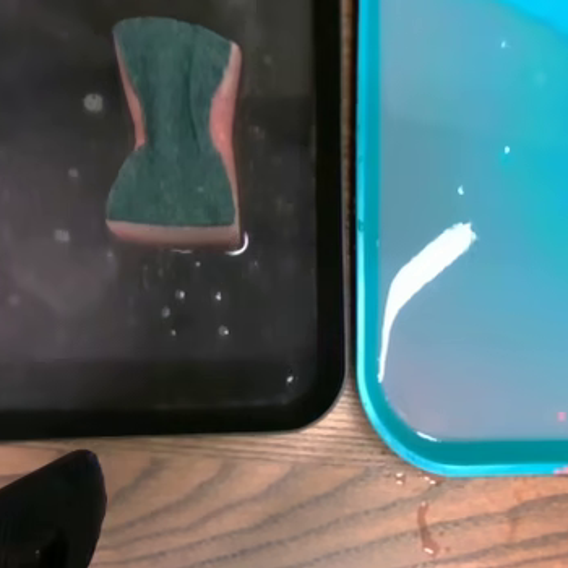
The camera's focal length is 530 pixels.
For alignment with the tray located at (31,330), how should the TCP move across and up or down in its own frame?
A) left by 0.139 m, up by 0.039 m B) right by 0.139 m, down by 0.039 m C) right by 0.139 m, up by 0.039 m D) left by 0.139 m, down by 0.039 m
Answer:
D
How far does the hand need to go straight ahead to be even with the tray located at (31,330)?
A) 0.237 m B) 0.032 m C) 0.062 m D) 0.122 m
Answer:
D
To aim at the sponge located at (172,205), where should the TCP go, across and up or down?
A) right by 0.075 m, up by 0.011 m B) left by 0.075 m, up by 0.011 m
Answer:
B
